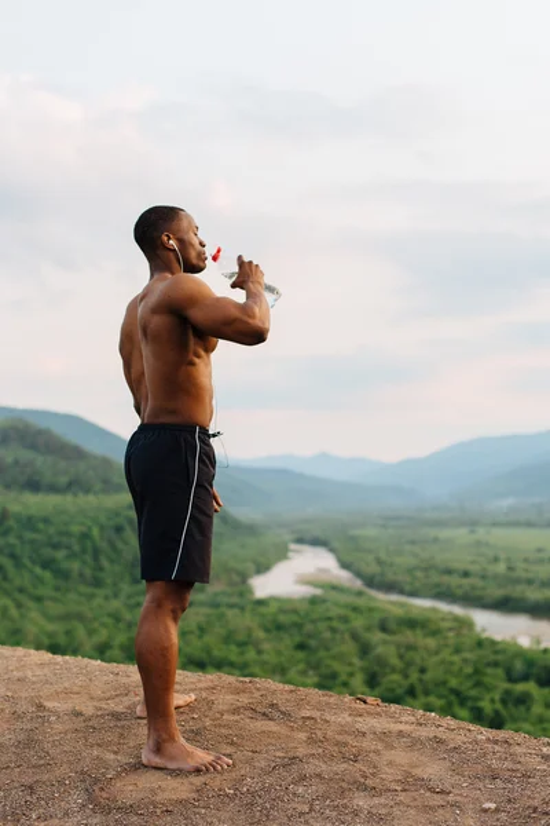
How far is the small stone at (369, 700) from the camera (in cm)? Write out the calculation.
Endpoints: (354, 697), (381, 703)
Physical size ≈ 17.0 cm
Apparent size = sqrt((381 - 354)^2 + (703 - 697)^2) = 28 px
Focal length ≈ 880 px
Distance = focal length * physical size / apparent size = 880 * 17.0 / 28 = 534.3 cm
